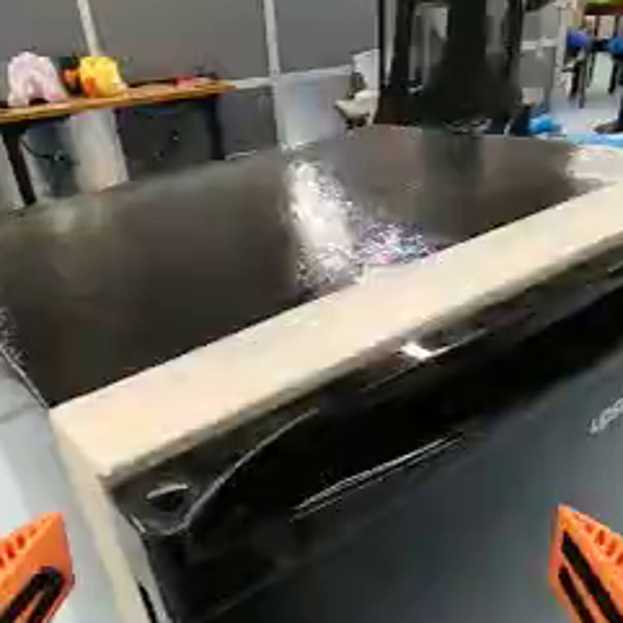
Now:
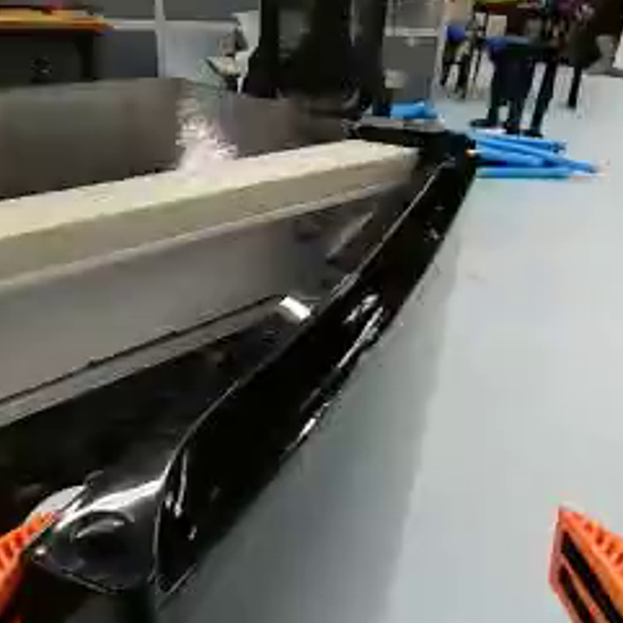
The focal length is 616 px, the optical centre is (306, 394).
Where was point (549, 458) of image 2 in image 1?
out of view
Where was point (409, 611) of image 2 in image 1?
out of view
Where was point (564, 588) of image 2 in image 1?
on the gripper
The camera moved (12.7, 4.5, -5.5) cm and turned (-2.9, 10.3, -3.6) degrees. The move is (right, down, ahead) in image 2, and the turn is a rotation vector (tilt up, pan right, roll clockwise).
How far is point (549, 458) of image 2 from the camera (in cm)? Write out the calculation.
Match in image 1: out of view, so can't triangulate
Depth: about 141.2 cm
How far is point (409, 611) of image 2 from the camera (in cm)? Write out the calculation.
Match in image 1: out of view, so can't triangulate
Depth: about 103.5 cm
